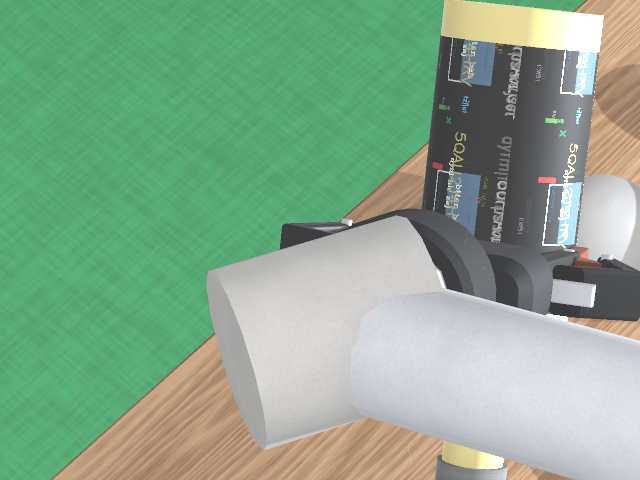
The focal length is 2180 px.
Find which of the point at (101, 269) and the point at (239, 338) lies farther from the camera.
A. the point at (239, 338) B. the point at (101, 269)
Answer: B
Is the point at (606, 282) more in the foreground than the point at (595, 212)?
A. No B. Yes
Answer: B
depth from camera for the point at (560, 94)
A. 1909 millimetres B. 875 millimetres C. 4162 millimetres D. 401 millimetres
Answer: B
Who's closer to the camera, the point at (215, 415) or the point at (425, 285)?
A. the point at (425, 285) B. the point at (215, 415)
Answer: A
